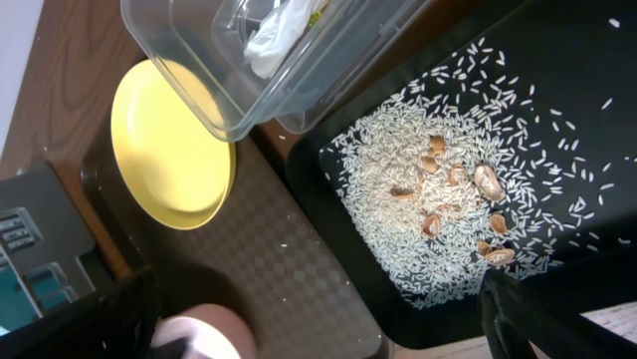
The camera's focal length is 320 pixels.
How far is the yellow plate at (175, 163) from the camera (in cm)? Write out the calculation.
Real size ≈ 17.4 cm
Edge pixels: (114, 101), (218, 207)
Apparent size = √((218 − 114)² + (207 − 101)²) = 148 px
Depth = focal length × real size / apparent size = 320 × 17.4 / 148 = 37.6 cm
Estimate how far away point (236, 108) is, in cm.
22.7
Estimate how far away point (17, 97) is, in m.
0.52
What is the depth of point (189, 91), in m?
0.21
